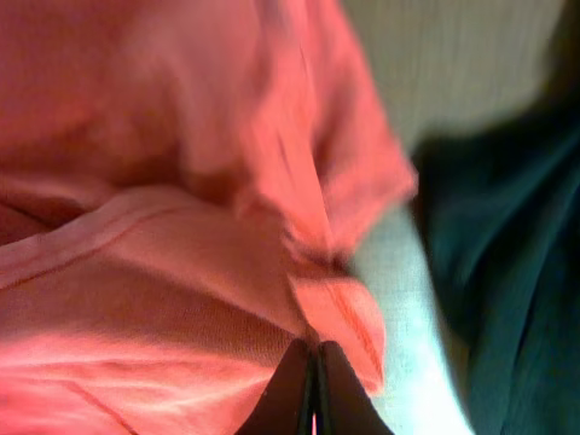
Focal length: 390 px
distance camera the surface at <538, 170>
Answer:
about 14.0 centimeters
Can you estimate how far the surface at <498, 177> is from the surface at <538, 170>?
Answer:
about 1.5 centimeters
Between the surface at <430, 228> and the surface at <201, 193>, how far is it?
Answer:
about 9.4 centimeters
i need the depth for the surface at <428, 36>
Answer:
about 14.9 centimeters
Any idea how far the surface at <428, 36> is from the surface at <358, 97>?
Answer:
about 3.7 centimeters
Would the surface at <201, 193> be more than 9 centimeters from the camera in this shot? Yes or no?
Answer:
yes
